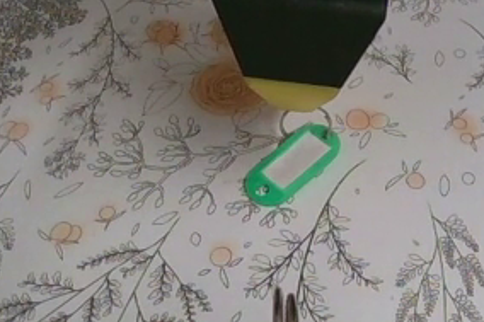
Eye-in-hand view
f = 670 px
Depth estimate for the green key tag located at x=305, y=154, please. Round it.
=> 30 centimetres.
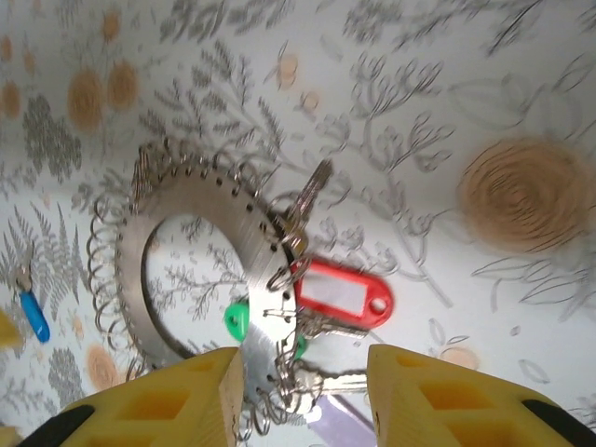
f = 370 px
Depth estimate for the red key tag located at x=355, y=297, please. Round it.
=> 15 centimetres.
